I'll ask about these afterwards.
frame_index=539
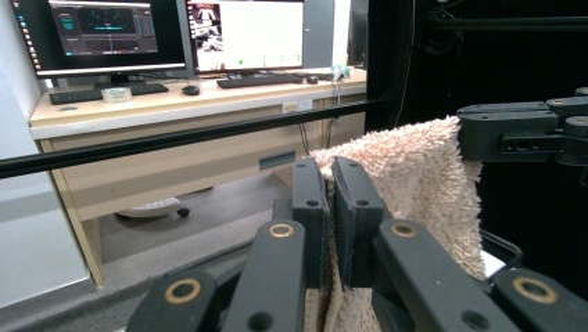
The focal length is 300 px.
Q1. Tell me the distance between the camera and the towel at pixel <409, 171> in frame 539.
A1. 0.5 ft

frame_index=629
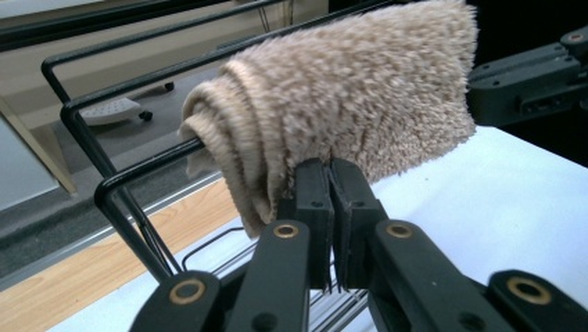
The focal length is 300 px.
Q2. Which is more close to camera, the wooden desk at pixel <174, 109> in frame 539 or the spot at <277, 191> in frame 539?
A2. the wooden desk at pixel <174, 109> in frame 539

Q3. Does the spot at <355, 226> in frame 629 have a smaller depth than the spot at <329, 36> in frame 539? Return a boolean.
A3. true

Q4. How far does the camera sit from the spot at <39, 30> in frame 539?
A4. 3.9 ft

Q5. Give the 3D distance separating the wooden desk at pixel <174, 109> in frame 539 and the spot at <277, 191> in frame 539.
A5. 3.3 ft

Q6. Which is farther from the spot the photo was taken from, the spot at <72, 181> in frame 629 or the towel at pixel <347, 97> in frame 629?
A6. the spot at <72, 181> in frame 629

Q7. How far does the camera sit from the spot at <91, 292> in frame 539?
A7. 4.1 ft

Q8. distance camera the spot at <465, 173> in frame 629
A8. 1.5 ft

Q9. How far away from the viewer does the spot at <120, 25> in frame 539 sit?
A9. 4.4 ft

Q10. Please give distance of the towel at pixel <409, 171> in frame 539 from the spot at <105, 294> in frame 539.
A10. 4.9 ft

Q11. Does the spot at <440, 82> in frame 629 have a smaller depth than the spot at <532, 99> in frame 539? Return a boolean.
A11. true

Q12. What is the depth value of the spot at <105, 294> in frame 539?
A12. 4.1 ft

